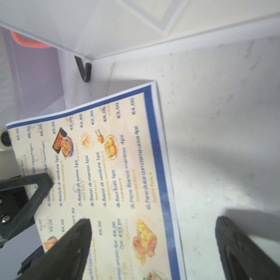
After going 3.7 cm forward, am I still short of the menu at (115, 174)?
yes
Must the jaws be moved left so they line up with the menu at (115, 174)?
yes
